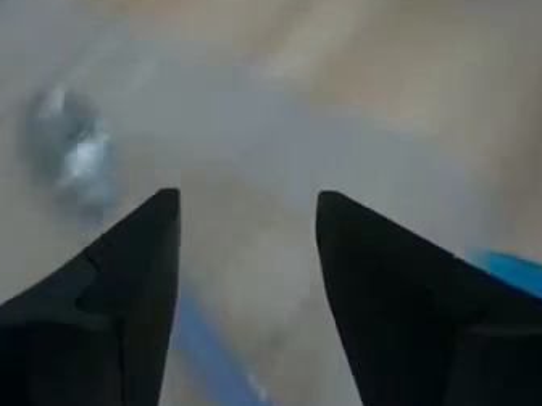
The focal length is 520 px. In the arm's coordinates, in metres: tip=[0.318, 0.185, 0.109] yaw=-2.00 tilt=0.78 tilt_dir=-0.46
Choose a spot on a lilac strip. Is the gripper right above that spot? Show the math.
Lilac strip: at (215, 342)
Spot straight below the gripper: (229, 288)
Gap right in the picture ≈ -0.005 m
Gap up in the picture ≈ -0.020 m
Picture right, in the arm's axes = (cos(yaw), sin(yaw)) = (cos(-2.00), sin(-2.00)) = (-0.416, -0.909)
Picture up, in the arm's axes = (-sin(yaw), cos(yaw)) = (0.909, -0.416)
Move = gap right × picture right + gap up × picture up = -0.005 × (-0.416, -0.909) + (-0.020) × (0.909, -0.416) = (-0.016, 0.013) m
New position = tip + move = (0.318, 0.185) + (-0.016, 0.013) = (0.302, 0.198) m
Distance to move = √((-0.016)² + 0.013²) = 0.021 m
Lined up (within 0.02 m)? 0.021 ≥ 0.02, so no
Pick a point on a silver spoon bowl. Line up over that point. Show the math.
Silver spoon bowl: at (70, 149)
Spot straight below the gripper: (229, 288)
Gap right in the picture ≈ -0.066 m
Gap up in the picture ≈ 0.055 m
Picture right, in the arm's axes = (cos(yaw), sin(yaw)) = (cos(-2.00), sin(-2.00)) = (-0.416, -0.909)
Picture up, in the arm's axes = (-sin(yaw), cos(yaw)) = (0.909, -0.416)
Move = gap right × picture right + gap up × picture up = -0.066 × (-0.416, -0.909) + 0.055 × (0.909, -0.416) = (0.077, 0.037) m
New position = tip + move = (0.318, 0.185) + (0.077, 0.037) = (0.395, 0.222) m
Distance to move = √(0.077² + 0.037²) = 0.085 m
Lined up before moving (within 0.02 m)? 0.085 ≥ 0.02, so no
